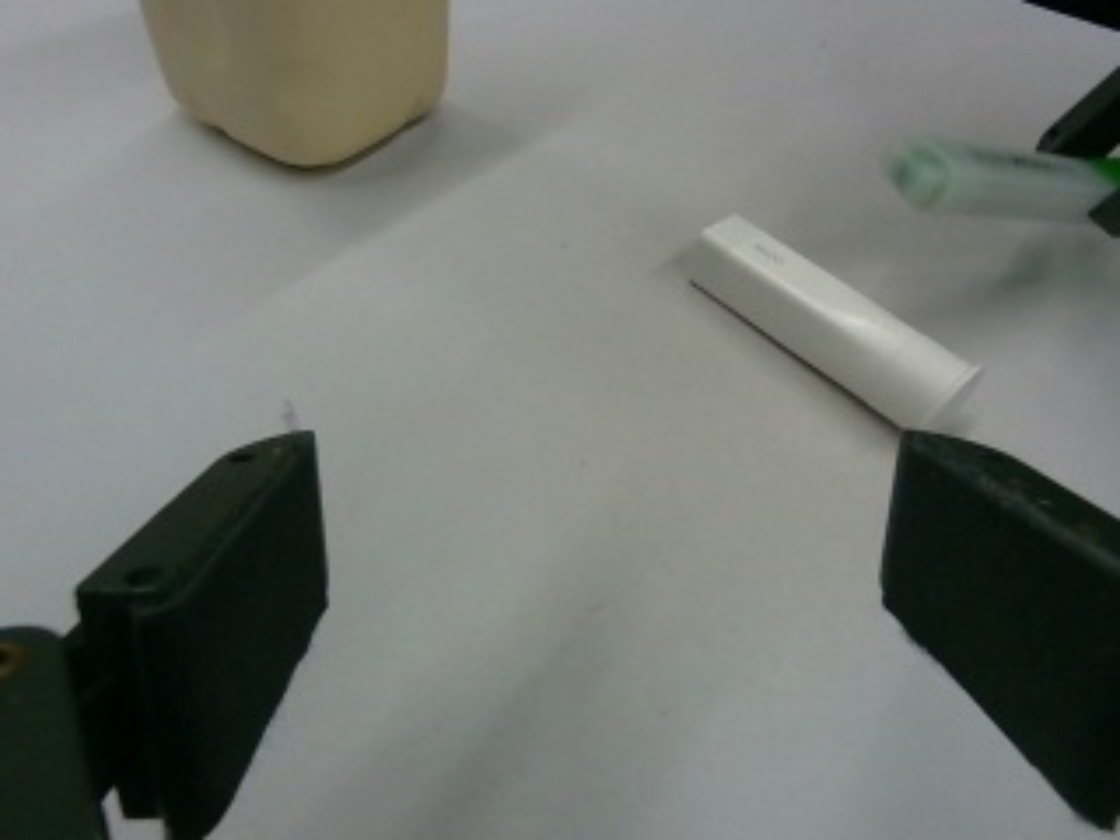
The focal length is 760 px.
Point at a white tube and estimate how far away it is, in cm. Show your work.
Pixel: (827, 320)
Endpoints: (808, 367), (857, 290)
Apparent size = sqrt((857 - 808)^2 + (367 - 290)^2) = 91 px
Real size: about 2.6 cm
Depth = focal length * real size / apparent size = 760 * 2.6 / 91 = 21.7 cm
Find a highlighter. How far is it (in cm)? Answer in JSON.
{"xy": [1013, 176], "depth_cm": 21.7}
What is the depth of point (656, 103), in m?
0.327
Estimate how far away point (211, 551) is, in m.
0.071
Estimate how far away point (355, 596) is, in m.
0.170
